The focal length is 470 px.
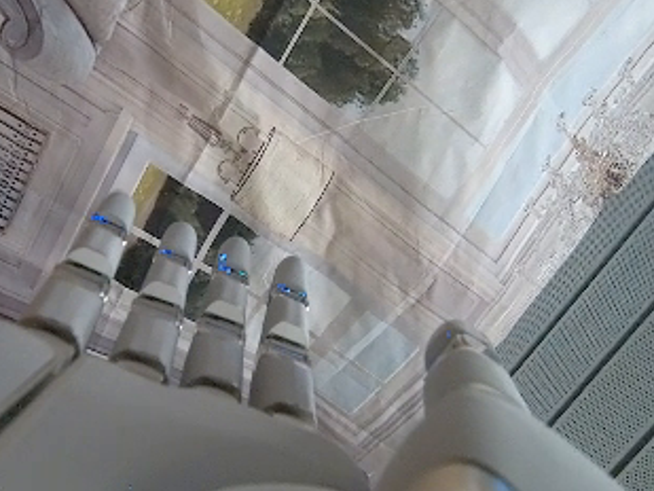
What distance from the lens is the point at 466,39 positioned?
637mm

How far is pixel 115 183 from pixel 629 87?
0.745 meters

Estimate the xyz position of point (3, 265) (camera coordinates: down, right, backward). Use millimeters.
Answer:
(24, -432, -561)

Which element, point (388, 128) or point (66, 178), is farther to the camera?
point (388, 128)

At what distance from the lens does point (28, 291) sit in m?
0.582

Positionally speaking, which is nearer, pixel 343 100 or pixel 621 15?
pixel 343 100

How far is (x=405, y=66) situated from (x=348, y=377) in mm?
450

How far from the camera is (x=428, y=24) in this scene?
2.055 feet

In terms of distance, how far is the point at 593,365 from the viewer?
1.509 metres

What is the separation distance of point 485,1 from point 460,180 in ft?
0.662

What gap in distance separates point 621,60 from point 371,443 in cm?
65.8

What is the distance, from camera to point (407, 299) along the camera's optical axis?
75.5 cm

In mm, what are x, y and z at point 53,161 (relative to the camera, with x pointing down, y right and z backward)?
(-100, -351, -560)

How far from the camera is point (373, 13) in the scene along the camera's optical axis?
2.029 ft

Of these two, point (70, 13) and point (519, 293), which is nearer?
point (70, 13)

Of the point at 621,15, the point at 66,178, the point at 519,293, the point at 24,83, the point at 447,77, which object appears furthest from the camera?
the point at 519,293

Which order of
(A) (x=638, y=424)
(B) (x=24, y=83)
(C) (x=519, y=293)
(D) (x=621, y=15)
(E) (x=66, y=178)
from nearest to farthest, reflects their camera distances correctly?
1. (B) (x=24, y=83)
2. (E) (x=66, y=178)
3. (D) (x=621, y=15)
4. (C) (x=519, y=293)
5. (A) (x=638, y=424)

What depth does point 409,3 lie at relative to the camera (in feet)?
2.027

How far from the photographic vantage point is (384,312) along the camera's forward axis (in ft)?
2.492

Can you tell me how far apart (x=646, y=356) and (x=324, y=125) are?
1.225m

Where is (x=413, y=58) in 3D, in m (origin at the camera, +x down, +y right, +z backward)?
(-0.214, 0.101, -0.638)

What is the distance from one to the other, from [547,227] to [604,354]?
2.881 feet

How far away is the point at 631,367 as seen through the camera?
1.439 meters
